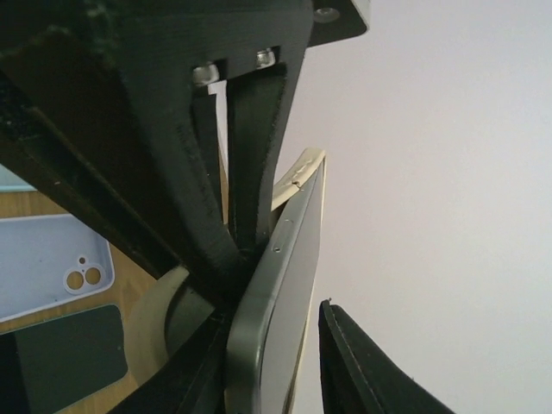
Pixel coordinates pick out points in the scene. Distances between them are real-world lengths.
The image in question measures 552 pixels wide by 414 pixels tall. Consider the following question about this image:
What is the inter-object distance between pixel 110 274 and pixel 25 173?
294 mm

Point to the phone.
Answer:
[280, 310]

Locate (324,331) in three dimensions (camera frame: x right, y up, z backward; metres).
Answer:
(0.011, -0.028, -0.077)

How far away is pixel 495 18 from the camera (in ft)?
1.340

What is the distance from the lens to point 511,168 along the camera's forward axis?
1.338ft

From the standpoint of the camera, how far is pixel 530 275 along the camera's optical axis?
405 mm

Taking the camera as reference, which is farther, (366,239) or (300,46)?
(366,239)

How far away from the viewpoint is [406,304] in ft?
1.548

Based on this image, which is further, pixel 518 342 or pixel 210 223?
pixel 518 342

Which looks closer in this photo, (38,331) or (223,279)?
(223,279)

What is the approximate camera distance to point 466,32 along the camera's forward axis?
16.66 inches

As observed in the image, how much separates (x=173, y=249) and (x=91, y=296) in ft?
0.969

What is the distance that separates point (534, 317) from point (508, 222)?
0.388 ft

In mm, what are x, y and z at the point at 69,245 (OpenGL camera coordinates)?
(-187, -33, -302)

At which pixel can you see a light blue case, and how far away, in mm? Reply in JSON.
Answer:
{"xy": [43, 263], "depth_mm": 279}

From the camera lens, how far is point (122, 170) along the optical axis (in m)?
0.052

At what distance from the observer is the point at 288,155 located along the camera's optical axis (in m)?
0.543

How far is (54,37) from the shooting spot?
0.036 metres

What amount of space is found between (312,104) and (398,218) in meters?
0.214
